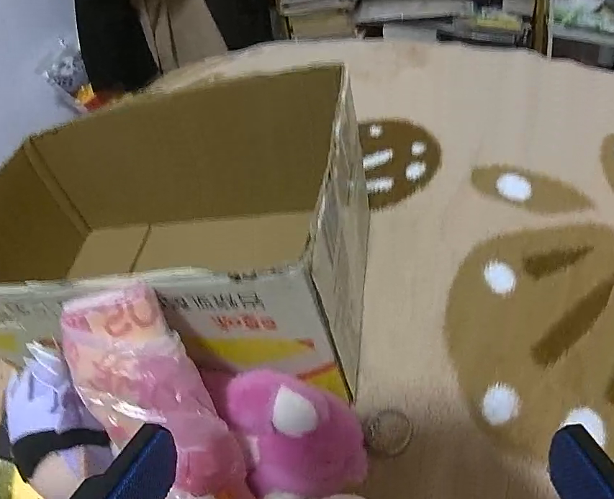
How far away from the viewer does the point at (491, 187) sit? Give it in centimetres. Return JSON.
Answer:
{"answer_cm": 29.6}
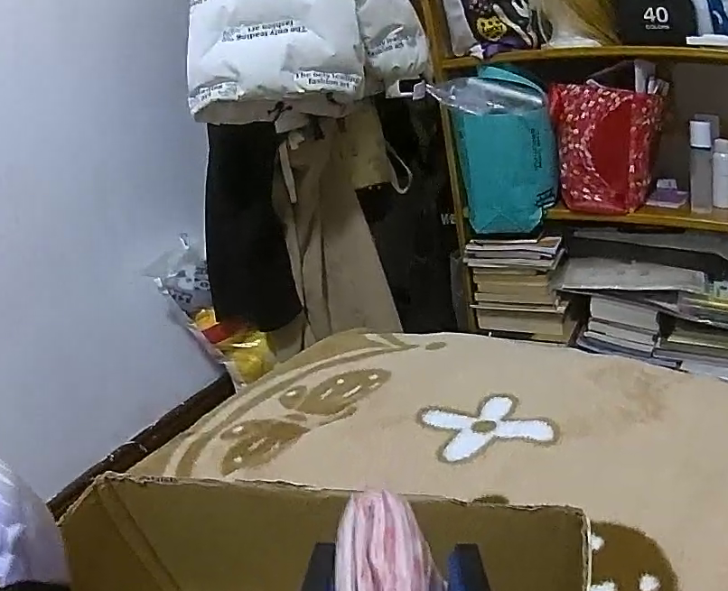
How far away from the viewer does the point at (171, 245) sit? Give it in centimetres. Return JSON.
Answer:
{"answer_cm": 128.0}
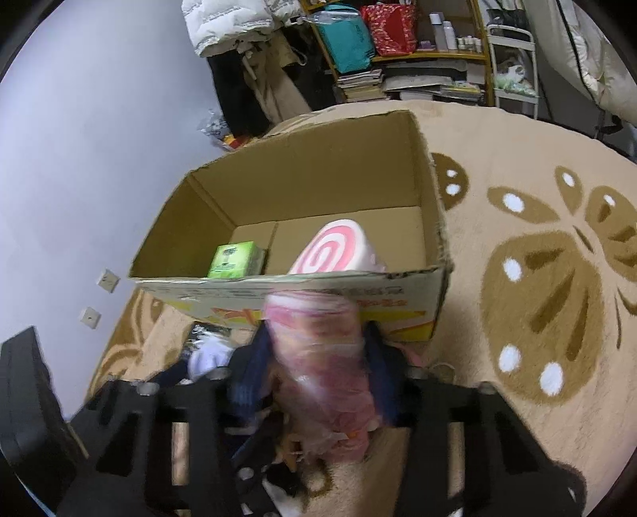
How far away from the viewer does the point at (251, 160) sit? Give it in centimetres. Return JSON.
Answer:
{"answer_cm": 21.8}
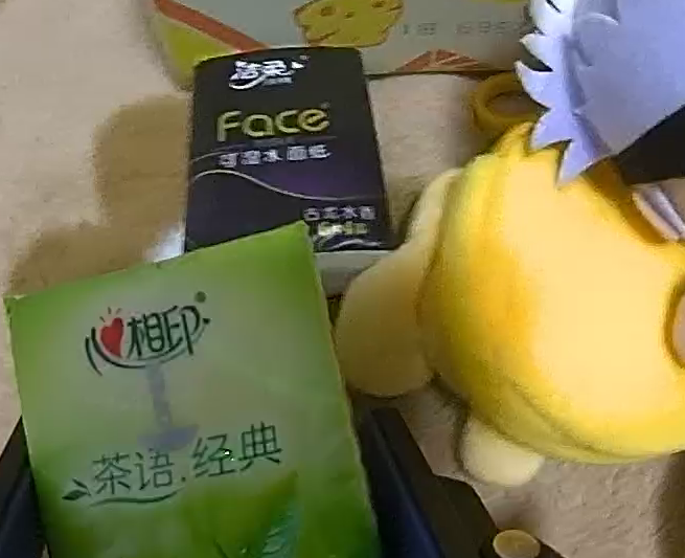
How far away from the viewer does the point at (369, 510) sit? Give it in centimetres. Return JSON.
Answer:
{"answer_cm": 8.8}
